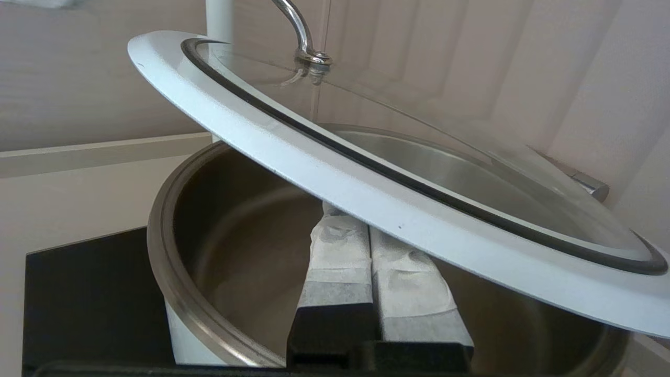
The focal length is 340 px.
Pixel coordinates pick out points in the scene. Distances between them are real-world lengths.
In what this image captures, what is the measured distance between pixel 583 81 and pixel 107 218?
51.3 cm

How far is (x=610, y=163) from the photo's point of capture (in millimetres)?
316

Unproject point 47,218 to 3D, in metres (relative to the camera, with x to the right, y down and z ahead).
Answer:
(-0.308, 0.031, 0.352)

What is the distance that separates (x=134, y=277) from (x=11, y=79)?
0.33 m

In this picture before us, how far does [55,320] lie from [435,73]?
486 millimetres

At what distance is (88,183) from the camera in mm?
418

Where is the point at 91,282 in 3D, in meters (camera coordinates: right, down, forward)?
(-0.212, 0.081, 0.286)

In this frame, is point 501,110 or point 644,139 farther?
point 501,110

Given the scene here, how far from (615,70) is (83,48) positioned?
0.61 m

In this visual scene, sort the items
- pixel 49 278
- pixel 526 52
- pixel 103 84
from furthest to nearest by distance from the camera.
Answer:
pixel 103 84 → pixel 526 52 → pixel 49 278

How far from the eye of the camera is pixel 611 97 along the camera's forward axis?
1.013 ft

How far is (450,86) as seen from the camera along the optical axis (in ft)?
1.47

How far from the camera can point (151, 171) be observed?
1.519 ft

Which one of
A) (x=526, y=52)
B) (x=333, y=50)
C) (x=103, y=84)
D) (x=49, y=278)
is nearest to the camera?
(x=49, y=278)

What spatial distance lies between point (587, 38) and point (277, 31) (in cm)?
45.0

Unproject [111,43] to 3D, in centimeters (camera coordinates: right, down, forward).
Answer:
(-31.0, -19.9, 45.4)

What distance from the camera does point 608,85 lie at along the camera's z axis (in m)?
0.31

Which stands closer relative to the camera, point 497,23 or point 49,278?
point 49,278

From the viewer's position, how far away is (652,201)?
0.29 metres

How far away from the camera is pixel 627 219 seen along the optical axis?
0.31m

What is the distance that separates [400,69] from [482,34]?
13.7cm

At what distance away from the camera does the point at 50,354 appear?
0.23 m

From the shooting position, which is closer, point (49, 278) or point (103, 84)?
point (49, 278)
